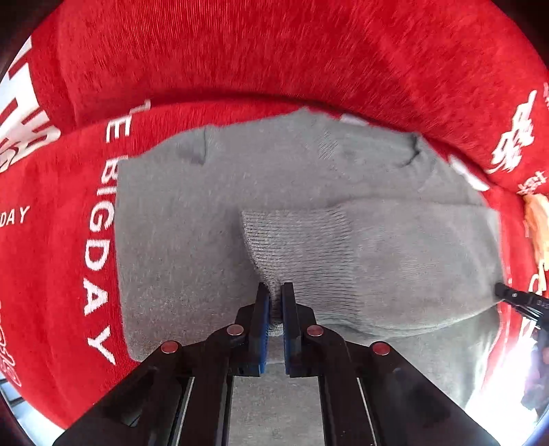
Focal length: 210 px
Operator: Ranking the spot at [372, 396] and the red blanket located at [308, 58] by distance from the camera, which comes out farther?
Robot: The red blanket located at [308, 58]
Operator: Judging from the image, how far is the spot at [217, 131] from the spot at [372, 396] (cm)?
Robot: Approx. 20.2 cm
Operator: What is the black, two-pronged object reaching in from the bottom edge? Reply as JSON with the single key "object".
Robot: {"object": "robot gripper"}
Operator: How far from the camera would you say the spot at [363, 361] is (cm)?
Robot: Approx. 6.5 cm
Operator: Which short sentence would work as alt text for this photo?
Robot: A black gripper reaches over a folded grey garment lying on red fabric with white print.
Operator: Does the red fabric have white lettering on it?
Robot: Yes, it does.
Operator: distance between the spot at [249, 369] and the red blanket located at [308, 58] (cm)?
Robot: Approx. 21.2 cm
